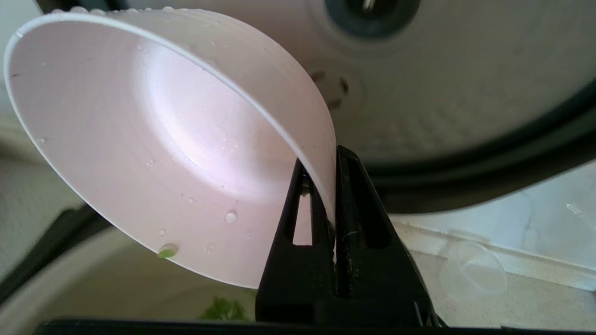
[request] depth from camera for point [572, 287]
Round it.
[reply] ~20 in.
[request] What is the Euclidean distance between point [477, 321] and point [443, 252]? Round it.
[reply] ~4 in.
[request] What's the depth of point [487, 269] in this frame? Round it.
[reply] ~18 in.
